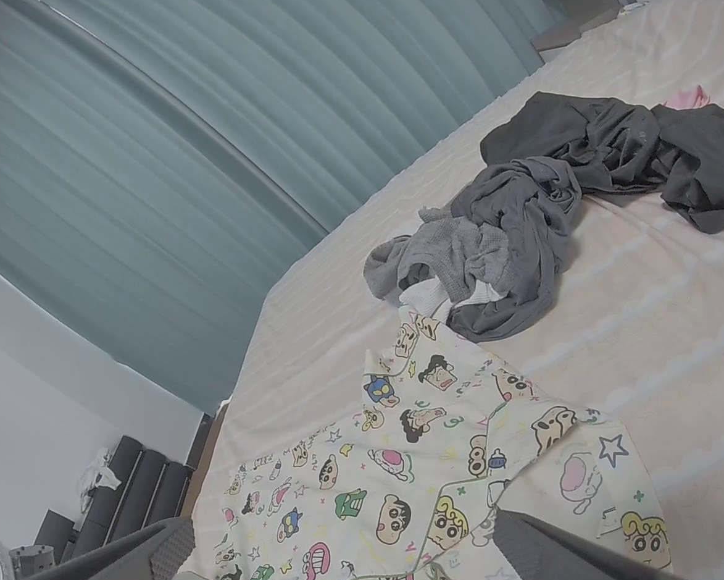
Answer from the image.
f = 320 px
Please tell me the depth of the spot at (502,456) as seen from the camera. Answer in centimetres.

Maybe 24.2 centimetres.

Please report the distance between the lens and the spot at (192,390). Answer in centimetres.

Depth: 207.6 centimetres.

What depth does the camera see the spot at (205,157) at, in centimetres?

Looks like 134.3 centimetres.

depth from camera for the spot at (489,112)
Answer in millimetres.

Estimated at 968 millimetres.

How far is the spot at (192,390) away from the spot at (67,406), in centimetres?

Close to 89.0 centimetres.

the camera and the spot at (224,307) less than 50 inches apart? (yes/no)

No.

